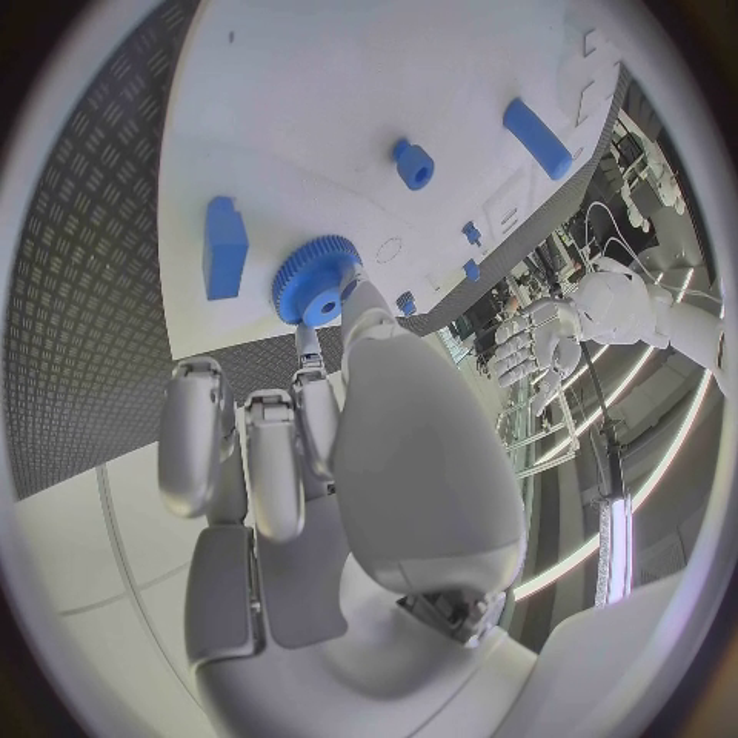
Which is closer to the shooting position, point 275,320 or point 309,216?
point 309,216

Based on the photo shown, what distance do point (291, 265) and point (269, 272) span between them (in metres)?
0.014

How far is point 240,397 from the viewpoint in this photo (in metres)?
0.224

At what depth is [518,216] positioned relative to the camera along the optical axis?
0.208 m

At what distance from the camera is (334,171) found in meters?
0.073

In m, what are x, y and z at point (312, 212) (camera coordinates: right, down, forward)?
(-0.023, -0.059, 0.087)

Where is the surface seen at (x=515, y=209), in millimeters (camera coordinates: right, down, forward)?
(188, -157, 186)

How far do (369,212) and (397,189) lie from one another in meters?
0.019

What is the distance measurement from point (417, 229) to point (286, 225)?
10.2 cm

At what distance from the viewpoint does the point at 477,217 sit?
169mm

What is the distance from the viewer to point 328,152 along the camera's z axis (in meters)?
0.064

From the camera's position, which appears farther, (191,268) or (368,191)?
(368,191)

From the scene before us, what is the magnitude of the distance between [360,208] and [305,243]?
33 millimetres

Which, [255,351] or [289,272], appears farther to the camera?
[255,351]

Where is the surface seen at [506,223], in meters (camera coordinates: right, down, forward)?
(0.187, -0.151, 0.207)

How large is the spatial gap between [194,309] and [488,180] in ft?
0.713

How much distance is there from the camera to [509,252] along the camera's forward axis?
0.359m

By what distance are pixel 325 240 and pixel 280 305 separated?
3.8cm

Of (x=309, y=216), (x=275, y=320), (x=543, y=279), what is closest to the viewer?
(x=309, y=216)

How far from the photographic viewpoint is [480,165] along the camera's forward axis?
0.340 feet

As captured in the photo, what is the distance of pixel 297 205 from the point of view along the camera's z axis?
7.9cm

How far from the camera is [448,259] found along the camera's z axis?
22.4 centimetres

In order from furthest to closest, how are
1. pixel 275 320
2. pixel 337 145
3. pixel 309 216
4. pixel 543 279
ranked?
pixel 543 279 → pixel 275 320 → pixel 309 216 → pixel 337 145
